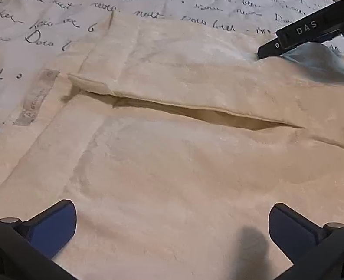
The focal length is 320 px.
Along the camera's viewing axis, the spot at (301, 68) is 0.27 m out.
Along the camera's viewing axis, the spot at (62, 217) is 0.13 m out.
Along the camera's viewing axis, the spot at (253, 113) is 0.22 m out.
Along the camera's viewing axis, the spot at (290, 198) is 0.18 m out.
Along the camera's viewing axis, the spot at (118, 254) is 0.15 m out.
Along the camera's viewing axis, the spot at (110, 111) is 0.23 m out.
